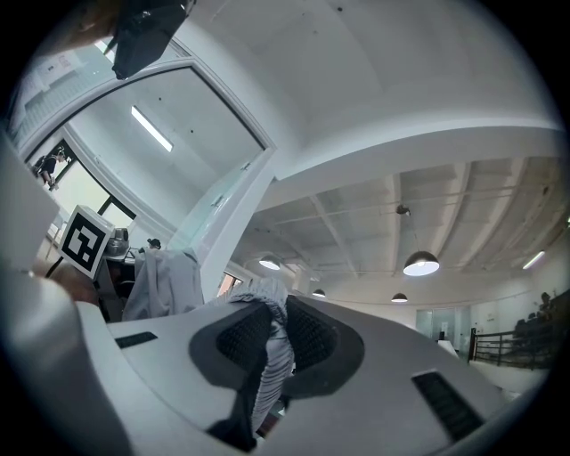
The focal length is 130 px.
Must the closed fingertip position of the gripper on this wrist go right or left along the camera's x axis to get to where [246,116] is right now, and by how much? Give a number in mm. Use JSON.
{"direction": "left", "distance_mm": 260}

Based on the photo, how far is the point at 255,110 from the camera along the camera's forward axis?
82.7 centimetres

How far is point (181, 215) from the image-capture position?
2743 millimetres

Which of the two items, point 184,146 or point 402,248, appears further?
point 402,248

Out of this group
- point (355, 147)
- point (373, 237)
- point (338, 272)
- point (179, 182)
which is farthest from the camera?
point (338, 272)

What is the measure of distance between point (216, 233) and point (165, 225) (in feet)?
10.28

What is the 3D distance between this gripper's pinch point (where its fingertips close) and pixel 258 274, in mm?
4732

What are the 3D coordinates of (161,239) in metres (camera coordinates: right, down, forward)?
(-2.832, 0.219, 2.488)

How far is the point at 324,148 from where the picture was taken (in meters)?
0.90

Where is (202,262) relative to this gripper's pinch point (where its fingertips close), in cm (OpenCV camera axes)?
(-33.5, 8.5, 40.3)

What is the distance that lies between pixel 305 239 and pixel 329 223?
1.22 m

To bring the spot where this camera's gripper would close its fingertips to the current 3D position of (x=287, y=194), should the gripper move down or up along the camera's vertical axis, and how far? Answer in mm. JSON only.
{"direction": "up", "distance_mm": 328}

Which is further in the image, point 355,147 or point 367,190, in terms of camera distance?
point 367,190

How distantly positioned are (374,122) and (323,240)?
10.902 ft

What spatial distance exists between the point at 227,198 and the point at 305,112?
1.84m

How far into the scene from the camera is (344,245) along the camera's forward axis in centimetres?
351.2

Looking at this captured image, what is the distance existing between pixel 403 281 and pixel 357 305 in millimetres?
1961

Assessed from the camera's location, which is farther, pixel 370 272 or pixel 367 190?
pixel 370 272

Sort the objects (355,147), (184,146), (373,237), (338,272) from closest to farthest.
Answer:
1. (355,147)
2. (184,146)
3. (373,237)
4. (338,272)

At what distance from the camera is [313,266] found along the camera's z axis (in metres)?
5.15

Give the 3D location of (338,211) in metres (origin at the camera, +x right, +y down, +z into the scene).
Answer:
(1.197, -0.393, 2.774)

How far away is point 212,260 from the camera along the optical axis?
53.9 centimetres

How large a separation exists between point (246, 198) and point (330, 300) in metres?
5.91

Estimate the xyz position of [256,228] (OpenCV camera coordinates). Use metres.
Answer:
(-0.793, -0.035, 3.815)

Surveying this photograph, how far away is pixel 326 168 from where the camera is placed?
75.2 centimetres

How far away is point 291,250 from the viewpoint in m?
4.36

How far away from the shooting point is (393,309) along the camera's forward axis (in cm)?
365.2
